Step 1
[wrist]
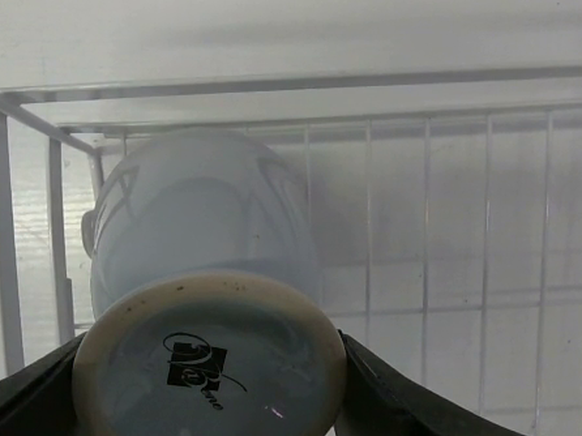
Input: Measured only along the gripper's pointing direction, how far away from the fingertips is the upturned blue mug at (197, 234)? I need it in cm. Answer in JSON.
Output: {"answer_cm": 1.6}
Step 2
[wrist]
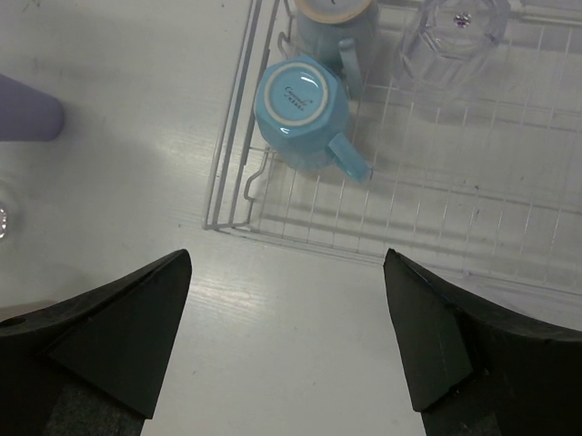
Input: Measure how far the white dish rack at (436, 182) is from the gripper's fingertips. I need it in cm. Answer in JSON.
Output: {"answer_cm": 30.1}
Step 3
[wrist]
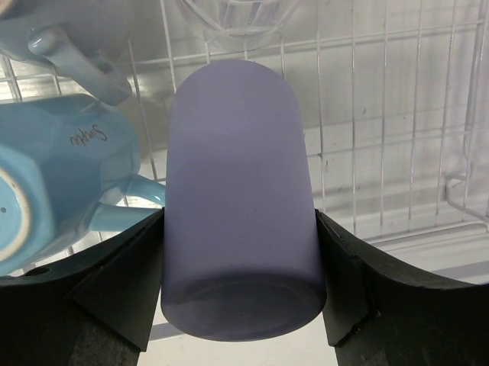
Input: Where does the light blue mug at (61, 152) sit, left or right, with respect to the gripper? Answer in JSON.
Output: {"answer": "left"}
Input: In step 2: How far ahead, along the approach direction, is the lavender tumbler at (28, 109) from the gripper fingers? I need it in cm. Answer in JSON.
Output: {"answer_cm": 28.1}
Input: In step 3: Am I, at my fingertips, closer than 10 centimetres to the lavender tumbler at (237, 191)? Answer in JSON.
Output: {"answer": true}
